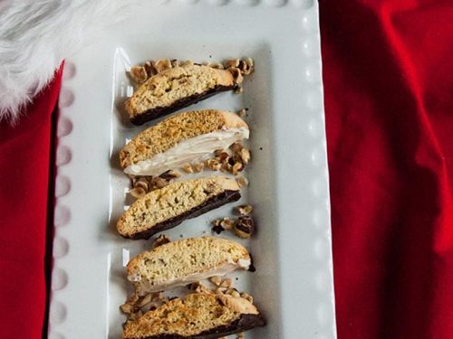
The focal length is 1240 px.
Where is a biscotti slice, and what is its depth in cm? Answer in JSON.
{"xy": [181, 141], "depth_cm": 91.3}
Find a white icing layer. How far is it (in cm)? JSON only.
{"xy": [188, 152], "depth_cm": 91.7}
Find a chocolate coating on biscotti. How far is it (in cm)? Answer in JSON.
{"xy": [189, 213], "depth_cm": 90.6}
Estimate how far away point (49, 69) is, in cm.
89.4
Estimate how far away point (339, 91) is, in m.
0.977
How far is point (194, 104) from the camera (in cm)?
93.7
